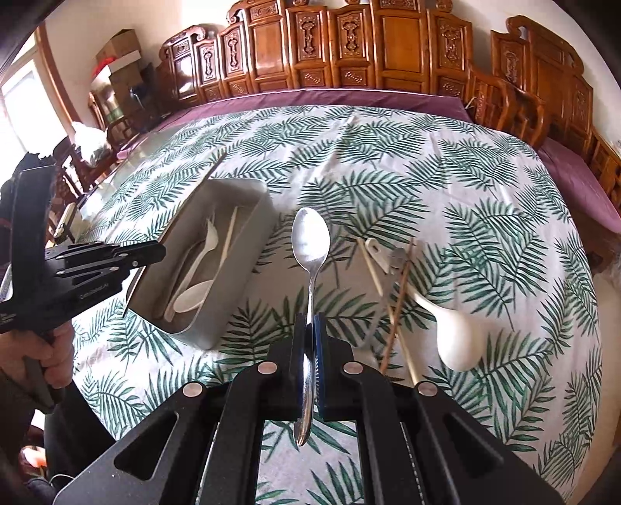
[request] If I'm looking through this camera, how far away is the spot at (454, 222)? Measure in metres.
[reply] 0.267
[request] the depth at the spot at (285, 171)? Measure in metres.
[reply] 0.376
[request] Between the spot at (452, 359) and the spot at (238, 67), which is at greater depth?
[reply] spot at (238, 67)
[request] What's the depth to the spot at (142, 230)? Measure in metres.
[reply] 0.368
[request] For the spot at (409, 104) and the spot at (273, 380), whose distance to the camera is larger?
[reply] spot at (409, 104)
